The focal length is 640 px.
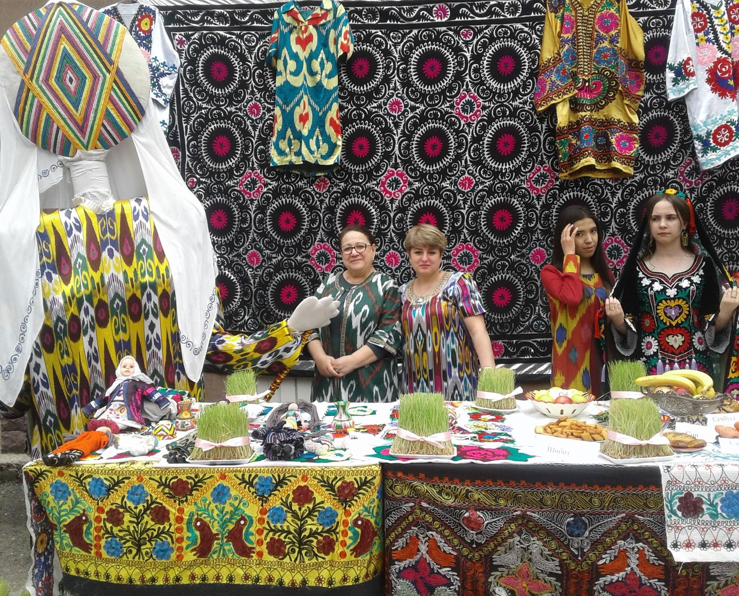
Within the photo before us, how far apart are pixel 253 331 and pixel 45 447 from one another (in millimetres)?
1659

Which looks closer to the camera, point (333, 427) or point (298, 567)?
point (298, 567)

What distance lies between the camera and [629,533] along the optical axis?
1.58 m

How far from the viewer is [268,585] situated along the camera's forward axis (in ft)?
5.41

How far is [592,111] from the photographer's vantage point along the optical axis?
335 centimetres

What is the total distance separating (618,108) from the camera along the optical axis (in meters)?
3.36

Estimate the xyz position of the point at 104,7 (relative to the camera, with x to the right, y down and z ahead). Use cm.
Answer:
(-148, -162, 358)

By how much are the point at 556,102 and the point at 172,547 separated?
281 cm

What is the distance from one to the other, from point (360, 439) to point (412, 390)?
1.03 metres

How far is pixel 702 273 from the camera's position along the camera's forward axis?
267 cm

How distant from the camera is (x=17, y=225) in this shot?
2.12 meters

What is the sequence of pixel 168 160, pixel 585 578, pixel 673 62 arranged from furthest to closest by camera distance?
pixel 673 62 > pixel 168 160 > pixel 585 578

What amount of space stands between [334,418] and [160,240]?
92cm

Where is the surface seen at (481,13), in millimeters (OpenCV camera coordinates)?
(615, -1558, 3516)

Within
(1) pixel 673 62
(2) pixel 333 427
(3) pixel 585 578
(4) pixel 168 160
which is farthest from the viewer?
(1) pixel 673 62

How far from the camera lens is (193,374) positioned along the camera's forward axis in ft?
7.39

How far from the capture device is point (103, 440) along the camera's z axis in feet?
5.98

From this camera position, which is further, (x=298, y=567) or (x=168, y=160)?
(x=168, y=160)

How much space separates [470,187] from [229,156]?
4.58 ft

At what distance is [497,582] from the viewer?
1.63 m

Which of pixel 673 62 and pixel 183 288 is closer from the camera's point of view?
pixel 183 288

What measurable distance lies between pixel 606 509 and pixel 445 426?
0.44 meters

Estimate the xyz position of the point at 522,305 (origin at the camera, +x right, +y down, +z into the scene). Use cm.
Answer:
(87, 4, 365)
